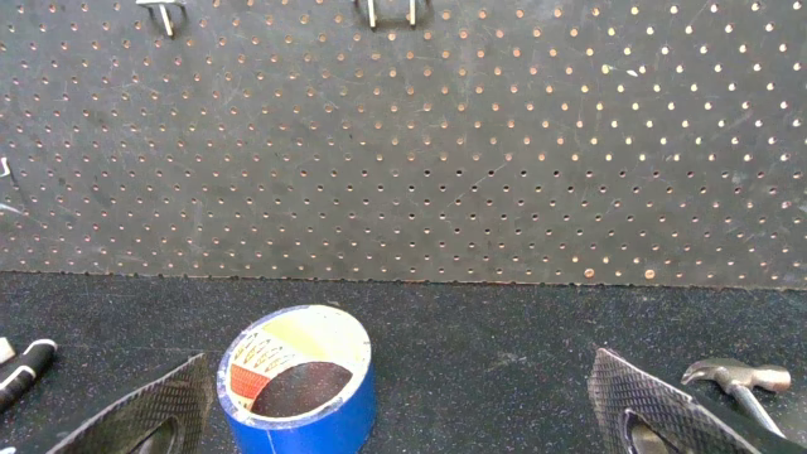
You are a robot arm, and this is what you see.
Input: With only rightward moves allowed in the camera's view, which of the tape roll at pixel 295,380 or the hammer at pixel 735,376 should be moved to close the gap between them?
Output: The tape roll.
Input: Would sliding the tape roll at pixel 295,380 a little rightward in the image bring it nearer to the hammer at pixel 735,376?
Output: Yes.
